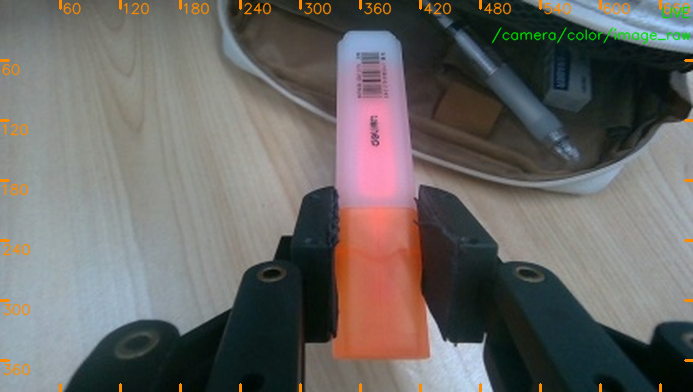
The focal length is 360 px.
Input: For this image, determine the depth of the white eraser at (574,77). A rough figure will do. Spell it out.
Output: seventeen centimetres
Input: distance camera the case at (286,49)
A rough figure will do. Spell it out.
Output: twenty centimetres
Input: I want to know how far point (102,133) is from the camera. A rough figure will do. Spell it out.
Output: eighteen centimetres
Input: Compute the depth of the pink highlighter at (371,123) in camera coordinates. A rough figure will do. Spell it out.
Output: eleven centimetres
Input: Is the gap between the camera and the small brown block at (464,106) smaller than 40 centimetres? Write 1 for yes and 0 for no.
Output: 1
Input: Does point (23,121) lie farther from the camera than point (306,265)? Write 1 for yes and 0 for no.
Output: 1
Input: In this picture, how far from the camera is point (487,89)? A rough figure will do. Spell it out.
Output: eighteen centimetres
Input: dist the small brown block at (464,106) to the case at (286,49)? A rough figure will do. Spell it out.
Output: ten centimetres
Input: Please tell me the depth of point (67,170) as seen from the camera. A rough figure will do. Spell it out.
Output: seventeen centimetres
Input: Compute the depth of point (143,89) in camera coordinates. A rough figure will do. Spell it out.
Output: nineteen centimetres
